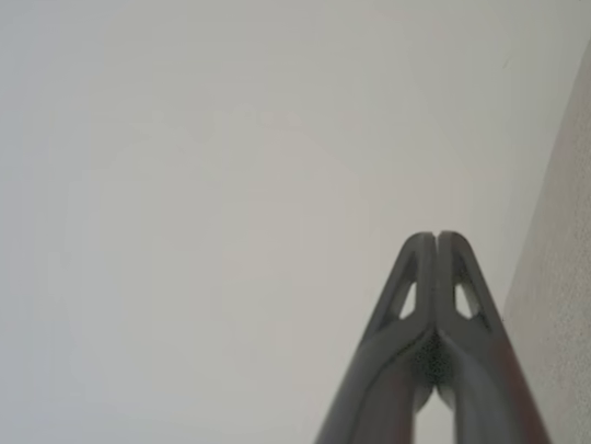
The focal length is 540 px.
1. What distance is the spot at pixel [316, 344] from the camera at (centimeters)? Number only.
71.9
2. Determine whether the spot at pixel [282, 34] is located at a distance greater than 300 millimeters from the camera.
Yes.
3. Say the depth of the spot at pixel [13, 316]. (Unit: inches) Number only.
32.1
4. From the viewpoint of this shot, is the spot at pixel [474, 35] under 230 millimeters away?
No.
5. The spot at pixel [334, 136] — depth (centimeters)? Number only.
61.2
